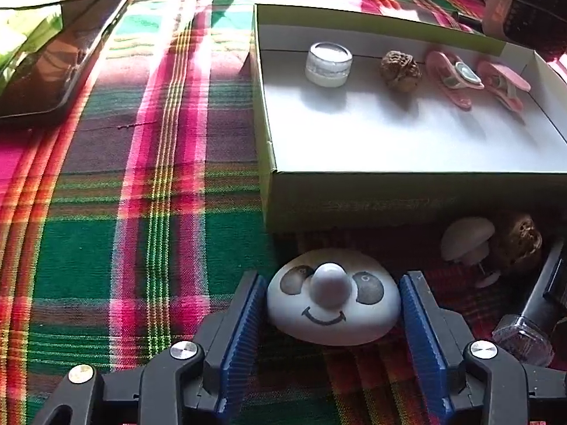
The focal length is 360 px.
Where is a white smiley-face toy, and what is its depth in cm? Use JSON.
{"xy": [333, 297], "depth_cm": 10.5}
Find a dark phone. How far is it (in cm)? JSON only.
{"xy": [35, 88], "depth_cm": 16.6}
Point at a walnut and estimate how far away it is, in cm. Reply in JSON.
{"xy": [398, 70], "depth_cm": 20.9}
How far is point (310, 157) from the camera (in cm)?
17.1
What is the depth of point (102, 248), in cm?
12.1
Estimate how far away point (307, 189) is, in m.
0.12
